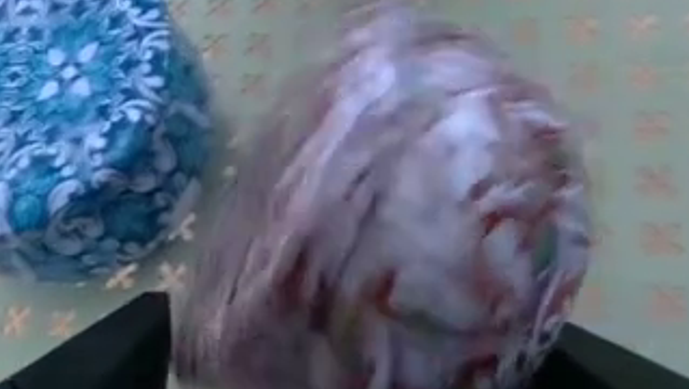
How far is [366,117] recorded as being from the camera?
0.07 metres

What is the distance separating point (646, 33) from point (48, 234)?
0.368 feet

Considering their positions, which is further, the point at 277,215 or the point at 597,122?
the point at 597,122

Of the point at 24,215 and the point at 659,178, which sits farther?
the point at 659,178

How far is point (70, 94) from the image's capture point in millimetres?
113

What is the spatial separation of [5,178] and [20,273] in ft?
0.07

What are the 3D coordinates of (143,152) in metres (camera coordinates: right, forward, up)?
(-0.032, 0.110, 0.007)

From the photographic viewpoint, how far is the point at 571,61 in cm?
13.6

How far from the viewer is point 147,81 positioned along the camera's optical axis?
0.363 ft

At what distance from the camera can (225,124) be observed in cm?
14.5

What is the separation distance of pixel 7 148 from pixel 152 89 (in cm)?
2.6

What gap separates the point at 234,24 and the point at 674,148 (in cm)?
9.1

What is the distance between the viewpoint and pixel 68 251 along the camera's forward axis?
0.375ft

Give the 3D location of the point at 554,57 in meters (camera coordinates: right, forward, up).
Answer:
(0.039, 0.137, 0.026)

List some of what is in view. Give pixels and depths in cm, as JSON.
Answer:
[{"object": "speckled pink puck", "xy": [392, 262], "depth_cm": 7.1}]

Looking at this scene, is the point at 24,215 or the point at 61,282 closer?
the point at 24,215

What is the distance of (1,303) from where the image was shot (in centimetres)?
14.0

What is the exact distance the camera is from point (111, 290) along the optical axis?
134 mm
